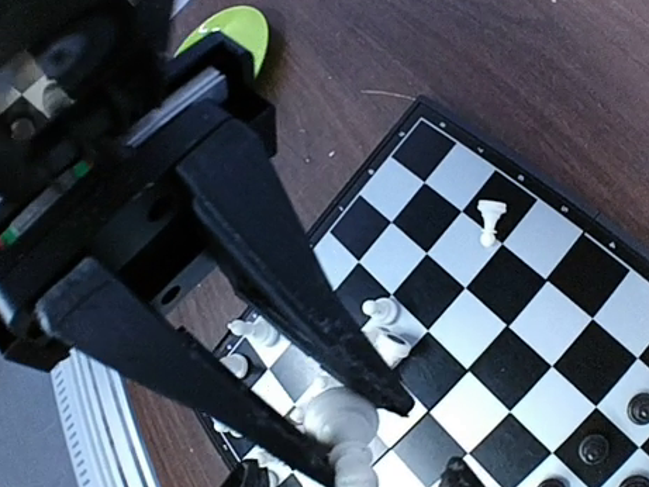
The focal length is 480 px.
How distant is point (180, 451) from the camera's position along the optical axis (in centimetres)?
35.8

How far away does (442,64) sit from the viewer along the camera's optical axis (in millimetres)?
318

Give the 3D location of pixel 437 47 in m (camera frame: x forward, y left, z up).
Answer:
(0.325, -0.082, 0.144)

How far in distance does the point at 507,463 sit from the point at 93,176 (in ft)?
0.742

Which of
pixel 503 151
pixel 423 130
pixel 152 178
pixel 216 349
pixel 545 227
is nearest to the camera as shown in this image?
pixel 152 178

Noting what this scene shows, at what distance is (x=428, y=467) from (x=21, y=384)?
1.814 feet

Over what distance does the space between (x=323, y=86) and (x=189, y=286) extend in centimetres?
26.9

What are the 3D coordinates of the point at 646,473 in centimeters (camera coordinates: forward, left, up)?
(17.5, -15.3, -11.3)

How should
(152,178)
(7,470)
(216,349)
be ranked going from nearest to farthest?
(152,178), (216,349), (7,470)

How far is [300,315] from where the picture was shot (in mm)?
104

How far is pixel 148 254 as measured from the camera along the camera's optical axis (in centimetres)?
13.3

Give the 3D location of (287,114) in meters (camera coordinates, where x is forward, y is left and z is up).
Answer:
(0.388, 0.031, 0.107)

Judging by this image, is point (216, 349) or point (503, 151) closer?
point (503, 151)

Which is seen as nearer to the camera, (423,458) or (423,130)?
(423,458)

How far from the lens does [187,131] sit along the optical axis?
104 mm

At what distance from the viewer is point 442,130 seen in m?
0.287

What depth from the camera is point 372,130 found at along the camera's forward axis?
336 mm

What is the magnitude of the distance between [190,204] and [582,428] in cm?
20.8

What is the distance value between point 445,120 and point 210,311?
0.231 meters

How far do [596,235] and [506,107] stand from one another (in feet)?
0.353

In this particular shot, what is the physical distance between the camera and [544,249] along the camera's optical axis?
0.771 feet

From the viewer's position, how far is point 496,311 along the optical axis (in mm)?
241
